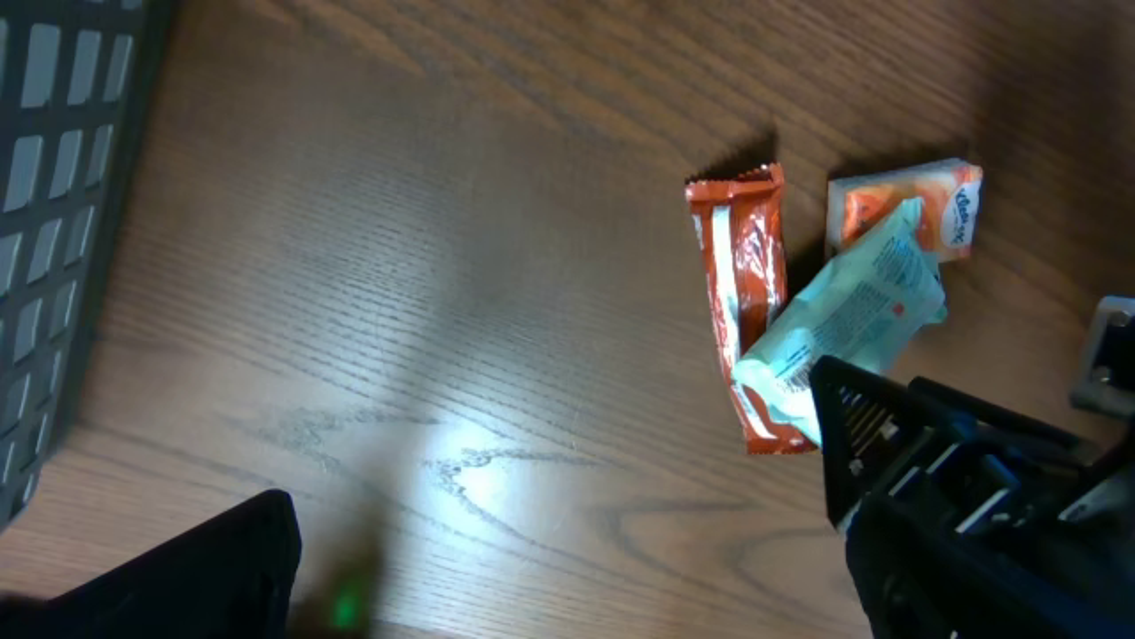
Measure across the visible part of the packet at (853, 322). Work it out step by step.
Real size ≈ 11.1 cm
Endpoints: (768, 408), (924, 252)
Apparent size = √((924 - 768)² + (408 - 252)²) = 221 px
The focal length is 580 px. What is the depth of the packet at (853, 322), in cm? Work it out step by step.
Depth = focal length × real size / apparent size = 580 × 11.1 / 221 = 29.1 cm
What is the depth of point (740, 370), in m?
0.312
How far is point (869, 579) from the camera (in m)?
0.087
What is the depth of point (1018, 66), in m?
0.306
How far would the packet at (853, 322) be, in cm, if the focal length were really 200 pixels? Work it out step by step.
Depth = focal length × real size / apparent size = 200 × 11.1 / 221 = 10.0 cm
